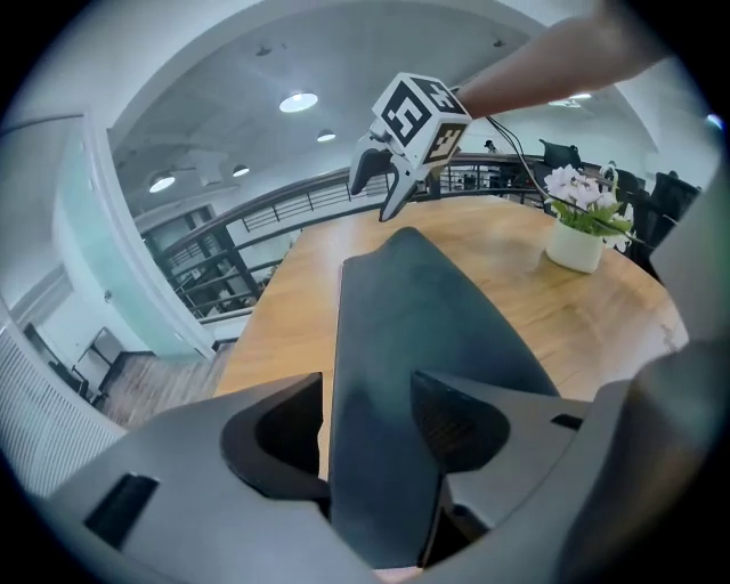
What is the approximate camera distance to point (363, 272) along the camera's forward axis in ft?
1.072

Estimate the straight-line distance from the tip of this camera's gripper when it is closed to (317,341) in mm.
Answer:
134

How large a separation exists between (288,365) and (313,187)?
0.964 meters

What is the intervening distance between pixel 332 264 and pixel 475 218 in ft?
1.601

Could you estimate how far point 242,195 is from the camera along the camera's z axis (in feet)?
19.383

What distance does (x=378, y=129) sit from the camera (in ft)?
0.583

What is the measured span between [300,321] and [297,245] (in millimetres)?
406

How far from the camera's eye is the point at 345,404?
0.481 ft

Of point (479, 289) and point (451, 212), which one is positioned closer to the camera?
point (479, 289)

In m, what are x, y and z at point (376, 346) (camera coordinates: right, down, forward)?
(0.011, 0.051, 0.152)

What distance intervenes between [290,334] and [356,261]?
0.670 feet

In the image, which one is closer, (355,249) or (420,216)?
(355,249)

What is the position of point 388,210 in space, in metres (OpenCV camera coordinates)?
(0.039, -0.132, 0.268)

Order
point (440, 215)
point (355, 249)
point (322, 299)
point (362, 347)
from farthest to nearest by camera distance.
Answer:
1. point (440, 215)
2. point (355, 249)
3. point (322, 299)
4. point (362, 347)

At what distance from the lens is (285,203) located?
6593 millimetres

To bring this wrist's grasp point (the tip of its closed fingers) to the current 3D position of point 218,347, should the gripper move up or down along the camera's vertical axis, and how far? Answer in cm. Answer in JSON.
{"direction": "down", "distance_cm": 53.1}

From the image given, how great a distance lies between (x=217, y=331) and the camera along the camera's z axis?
142.7cm

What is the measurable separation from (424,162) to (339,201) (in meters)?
7.386

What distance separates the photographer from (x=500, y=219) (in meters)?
0.463

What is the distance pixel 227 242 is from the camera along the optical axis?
1.008 meters

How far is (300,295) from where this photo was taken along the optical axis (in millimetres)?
320

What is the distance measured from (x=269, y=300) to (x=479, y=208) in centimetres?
79.1

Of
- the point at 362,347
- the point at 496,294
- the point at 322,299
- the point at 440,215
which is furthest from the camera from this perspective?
the point at 440,215

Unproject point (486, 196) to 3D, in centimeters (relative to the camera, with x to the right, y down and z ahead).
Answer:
(65.6, -50.8, 75.4)

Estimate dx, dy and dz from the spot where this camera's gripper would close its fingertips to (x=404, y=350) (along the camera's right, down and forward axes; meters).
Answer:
(0.024, -0.004, 0.025)

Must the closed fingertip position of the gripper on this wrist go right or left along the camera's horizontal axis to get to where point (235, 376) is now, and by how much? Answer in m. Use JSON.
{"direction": "left", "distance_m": 0.185}

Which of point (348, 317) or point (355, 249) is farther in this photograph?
point (355, 249)
